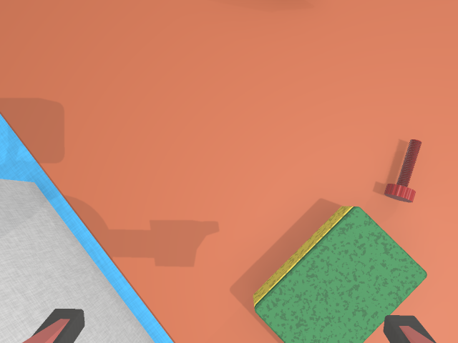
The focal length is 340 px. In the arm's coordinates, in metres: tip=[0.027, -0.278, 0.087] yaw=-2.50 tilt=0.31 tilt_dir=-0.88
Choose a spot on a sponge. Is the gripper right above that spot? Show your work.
Sponge: pixel (338, 283)
Where the gripper would land: (237, 256)
Offset right in the image ≈ 0.065 m
Offset up in the image ≈ -0.011 m
Image right, in the arm's axes = (cos(yaw), sin(yaw)) = (cos(-2.50), sin(-2.50)) = (-0.801, -0.598)
Image up, in the arm's axes = (-sin(yaw), cos(yaw)) = (0.598, -0.801)
Move = offset right × image right + offset up × image up = 0.065 × (-0.801, -0.598) + (-0.011) × (0.598, -0.801) = (-0.059, -0.030) m
Goal = tip + move = (0.027, -0.278) + (-0.059, -0.030) = (-0.032, -0.308) m
Length of the move = √((-0.059)² + (-0.030)²) = 0.066 m
Lined up (within 0.02 m)? 0.066 ≥ 0.02, so no
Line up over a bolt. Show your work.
Bolt: pixel (404, 176)
Where the gripper would land: (237, 256)
Offset right in the image ≈ 0.118 m
Offset up in the image ≈ 0.060 m
Image right, in the arm's axes = (cos(yaw), sin(yaw)) = (cos(-2.50), sin(-2.50)) = (-0.801, -0.598)
Image up, in the arm's axes = (-sin(yaw), cos(yaw)) = (0.598, -0.801)
Move = offset right × image right + offset up × image up = 0.118 × (-0.801, -0.598) + 0.060 × (0.598, -0.801) = (-0.059, -0.119) m
Goal = tip + move = (0.027, -0.278) + (-0.059, -0.119) = (-0.032, -0.397) m
Length of the move = √((-0.059)² + (-0.119)²) = 0.133 m
Lined up before moving (within 0.02 m)? 0.133 ≥ 0.02, so no
